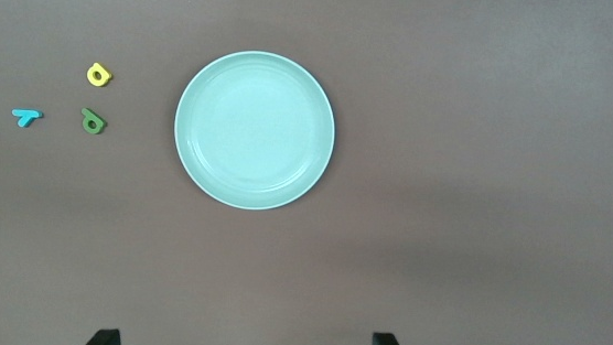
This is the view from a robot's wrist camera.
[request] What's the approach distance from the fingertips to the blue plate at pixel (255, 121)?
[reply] That'd be 39.8 centimeters.
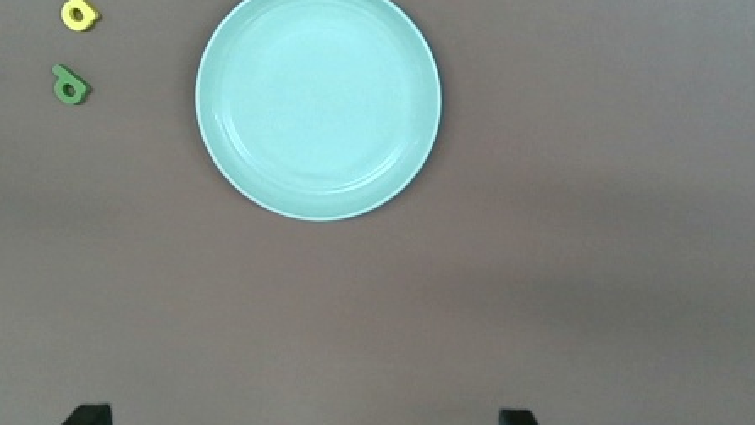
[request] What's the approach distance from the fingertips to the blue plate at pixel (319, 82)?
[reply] That'd be 39.8 centimeters.
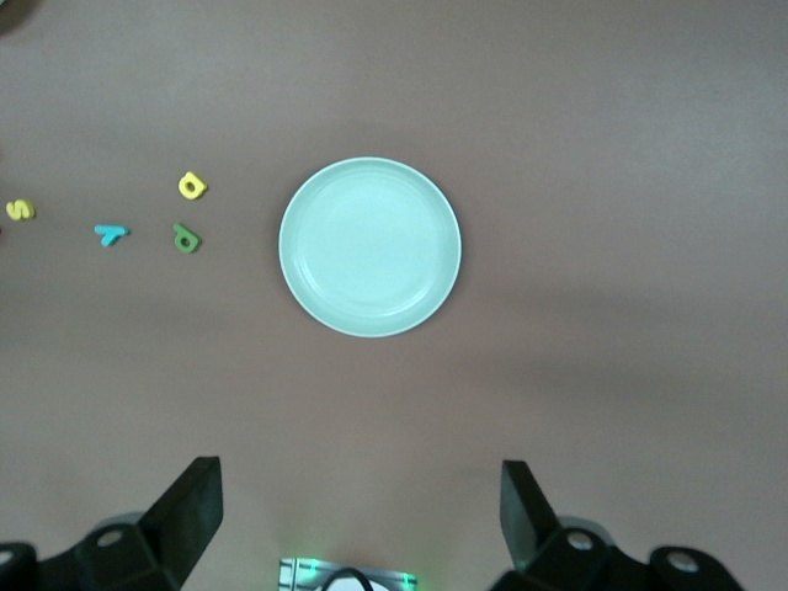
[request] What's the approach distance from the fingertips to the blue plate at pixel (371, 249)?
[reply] That'd be 38.9 centimeters.
